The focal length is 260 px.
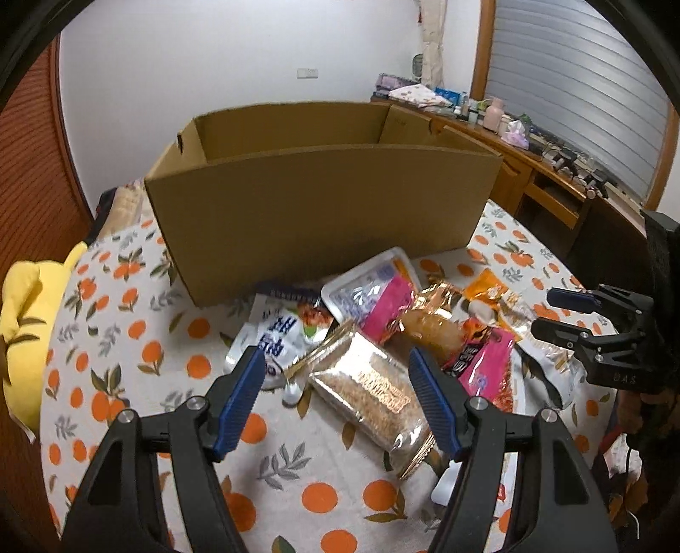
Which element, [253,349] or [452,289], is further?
[452,289]

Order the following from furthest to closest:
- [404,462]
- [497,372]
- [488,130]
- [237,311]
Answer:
1. [488,130]
2. [237,311]
3. [497,372]
4. [404,462]

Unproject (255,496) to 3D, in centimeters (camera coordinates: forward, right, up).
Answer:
(11.0, -4.9, -12.6)

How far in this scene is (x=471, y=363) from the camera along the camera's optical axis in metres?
0.156

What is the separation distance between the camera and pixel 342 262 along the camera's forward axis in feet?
0.744

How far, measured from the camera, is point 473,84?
1299 mm

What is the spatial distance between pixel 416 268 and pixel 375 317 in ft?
0.328

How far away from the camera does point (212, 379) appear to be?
16.1 cm

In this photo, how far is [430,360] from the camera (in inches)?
3.89

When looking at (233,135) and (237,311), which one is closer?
(237,311)

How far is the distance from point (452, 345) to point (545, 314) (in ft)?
0.539

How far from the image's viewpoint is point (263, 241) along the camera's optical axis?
0.179 metres

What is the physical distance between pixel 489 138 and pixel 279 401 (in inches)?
60.74

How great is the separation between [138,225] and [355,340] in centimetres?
34.0

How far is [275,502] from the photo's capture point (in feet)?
0.357

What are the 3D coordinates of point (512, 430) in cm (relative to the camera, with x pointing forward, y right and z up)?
(6.1, 5.7, -4.8)

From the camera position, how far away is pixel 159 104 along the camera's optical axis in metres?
1.159

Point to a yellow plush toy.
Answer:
(25, 340)

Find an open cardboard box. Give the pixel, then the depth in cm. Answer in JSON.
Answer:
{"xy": [314, 205], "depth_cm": 17.2}
